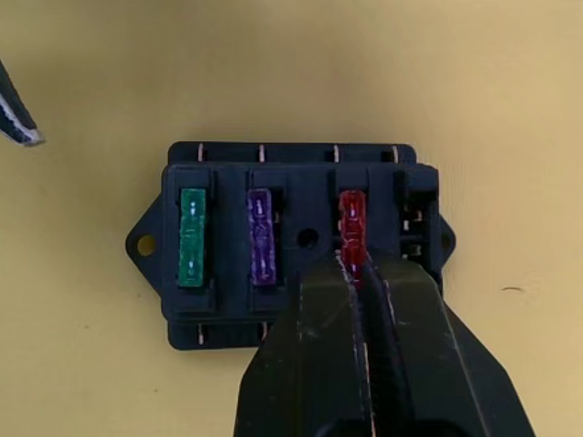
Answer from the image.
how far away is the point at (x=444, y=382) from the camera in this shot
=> 6.1 centimeters
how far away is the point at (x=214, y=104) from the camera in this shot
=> 13.8 centimeters
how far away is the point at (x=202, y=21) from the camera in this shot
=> 13.9 centimeters
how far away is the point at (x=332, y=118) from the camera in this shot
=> 14.2 centimeters
